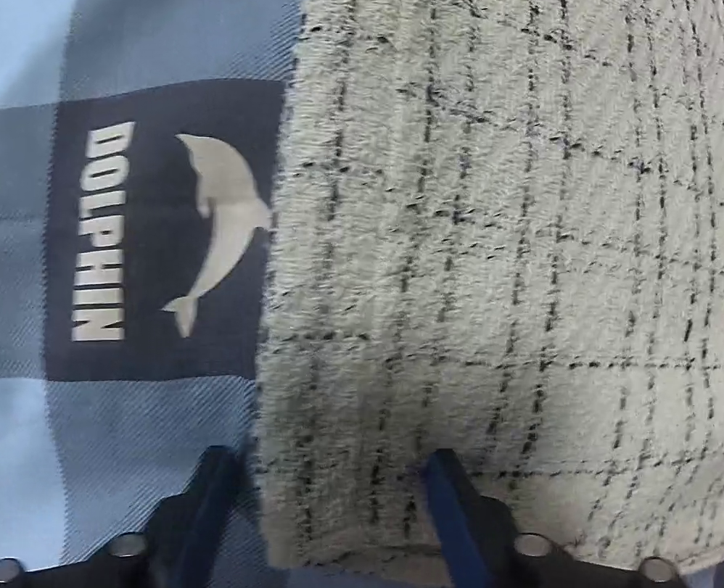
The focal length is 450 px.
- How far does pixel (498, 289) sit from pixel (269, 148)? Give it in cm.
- 6.6 cm
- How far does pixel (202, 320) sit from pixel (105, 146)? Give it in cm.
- 5.1 cm
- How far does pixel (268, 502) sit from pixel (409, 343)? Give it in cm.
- 5.1 cm
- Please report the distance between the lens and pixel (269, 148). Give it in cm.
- 10.1 cm
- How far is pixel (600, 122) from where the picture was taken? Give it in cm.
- 11.6 cm
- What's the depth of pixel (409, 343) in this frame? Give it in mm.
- 104 mm
